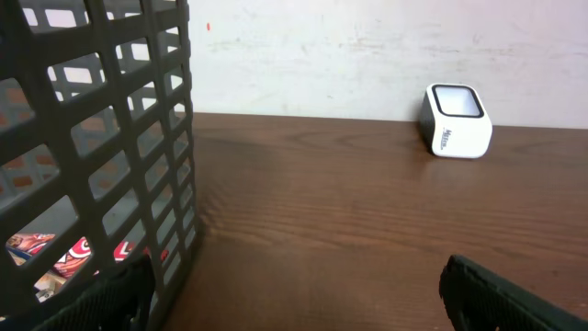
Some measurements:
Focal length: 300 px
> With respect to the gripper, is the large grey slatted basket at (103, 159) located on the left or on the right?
left
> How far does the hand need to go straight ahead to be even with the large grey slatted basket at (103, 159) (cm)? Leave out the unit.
5.1
